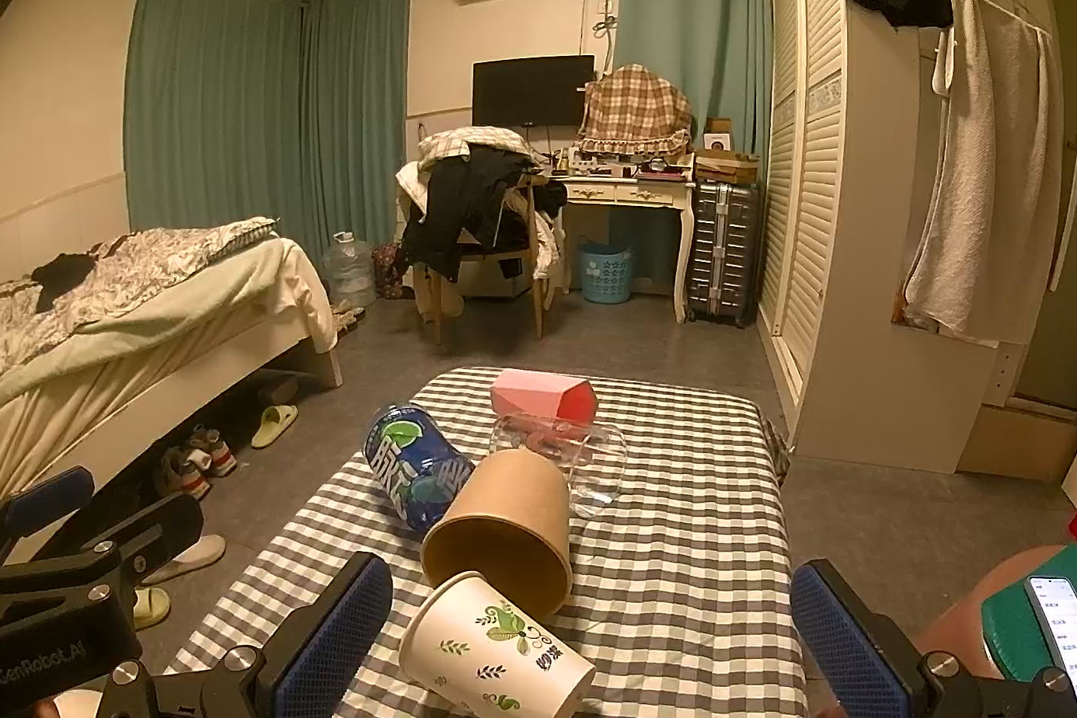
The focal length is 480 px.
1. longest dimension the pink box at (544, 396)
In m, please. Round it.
0.11 m
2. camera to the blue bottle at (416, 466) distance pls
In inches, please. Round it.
12 in
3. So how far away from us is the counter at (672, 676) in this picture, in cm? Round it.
24 cm
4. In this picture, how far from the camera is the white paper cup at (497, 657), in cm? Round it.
19 cm
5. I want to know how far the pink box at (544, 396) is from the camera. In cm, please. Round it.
43 cm
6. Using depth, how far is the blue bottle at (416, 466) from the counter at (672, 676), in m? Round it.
0.21 m
